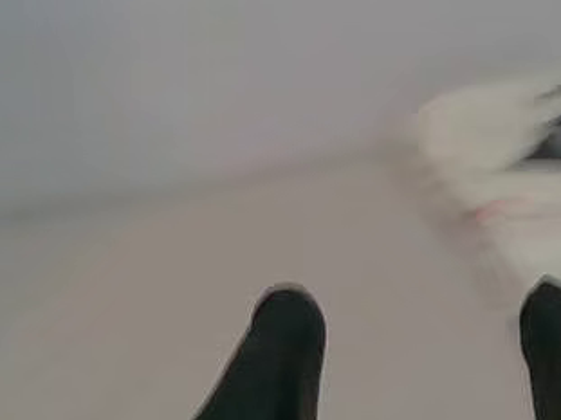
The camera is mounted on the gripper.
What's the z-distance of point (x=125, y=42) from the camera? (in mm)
around 900 millimetres
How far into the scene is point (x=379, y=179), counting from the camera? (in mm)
around 932 millimetres
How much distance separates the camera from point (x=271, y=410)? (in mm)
around 77 millimetres
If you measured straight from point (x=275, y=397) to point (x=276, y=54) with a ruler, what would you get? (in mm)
around 872 millimetres
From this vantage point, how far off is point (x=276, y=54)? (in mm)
around 924 millimetres
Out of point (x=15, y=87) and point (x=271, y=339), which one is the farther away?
point (x=15, y=87)
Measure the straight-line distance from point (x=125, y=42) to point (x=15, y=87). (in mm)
around 142 millimetres
